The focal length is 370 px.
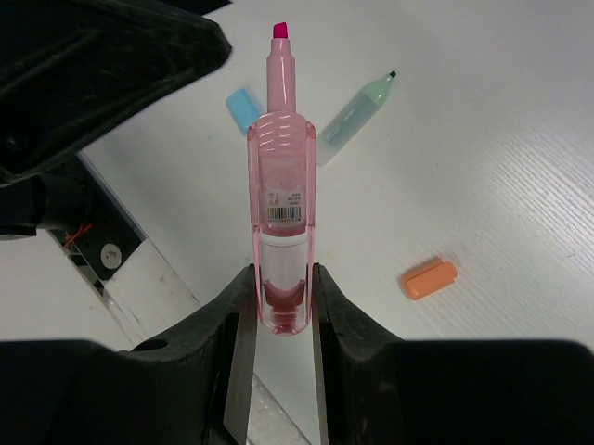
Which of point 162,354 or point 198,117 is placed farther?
point 198,117

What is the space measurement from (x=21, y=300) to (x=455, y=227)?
0.547 m

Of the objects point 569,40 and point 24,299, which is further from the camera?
point 24,299

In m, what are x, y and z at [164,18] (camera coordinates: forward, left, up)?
(0.103, 0.038, 0.059)

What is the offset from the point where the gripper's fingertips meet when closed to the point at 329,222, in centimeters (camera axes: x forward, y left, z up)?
(19.7, -3.4, 2.2)

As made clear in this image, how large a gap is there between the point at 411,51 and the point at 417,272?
19.2 centimetres

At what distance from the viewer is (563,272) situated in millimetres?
285

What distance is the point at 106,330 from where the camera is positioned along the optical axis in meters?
0.441

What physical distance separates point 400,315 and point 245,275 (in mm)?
233

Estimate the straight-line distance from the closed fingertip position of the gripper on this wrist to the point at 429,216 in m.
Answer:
0.207

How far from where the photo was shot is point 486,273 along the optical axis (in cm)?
30.3

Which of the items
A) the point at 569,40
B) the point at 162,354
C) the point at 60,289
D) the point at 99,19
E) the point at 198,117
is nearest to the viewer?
the point at 162,354

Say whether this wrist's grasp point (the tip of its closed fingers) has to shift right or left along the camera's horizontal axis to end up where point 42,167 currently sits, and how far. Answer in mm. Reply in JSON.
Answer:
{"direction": "left", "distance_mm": 82}

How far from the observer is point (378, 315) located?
333mm

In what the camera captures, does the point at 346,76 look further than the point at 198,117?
No

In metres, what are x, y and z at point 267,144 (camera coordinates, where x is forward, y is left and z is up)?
(0.134, 0.011, 0.030)

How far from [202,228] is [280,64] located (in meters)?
0.282

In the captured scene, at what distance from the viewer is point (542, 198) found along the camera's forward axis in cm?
28.9

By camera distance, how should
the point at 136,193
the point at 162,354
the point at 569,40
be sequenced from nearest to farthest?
the point at 162,354
the point at 569,40
the point at 136,193

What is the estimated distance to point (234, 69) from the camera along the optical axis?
14.79 inches

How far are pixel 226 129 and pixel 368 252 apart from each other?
191 millimetres

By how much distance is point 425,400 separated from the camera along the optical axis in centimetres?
3.1

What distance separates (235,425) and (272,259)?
0.211ft

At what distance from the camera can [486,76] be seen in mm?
300

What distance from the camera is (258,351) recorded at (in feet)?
1.226

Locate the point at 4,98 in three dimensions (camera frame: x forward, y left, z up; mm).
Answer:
(108, 88, 38)

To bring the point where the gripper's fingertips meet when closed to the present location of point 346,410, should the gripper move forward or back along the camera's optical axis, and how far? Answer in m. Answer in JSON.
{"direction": "back", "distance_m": 0.091}
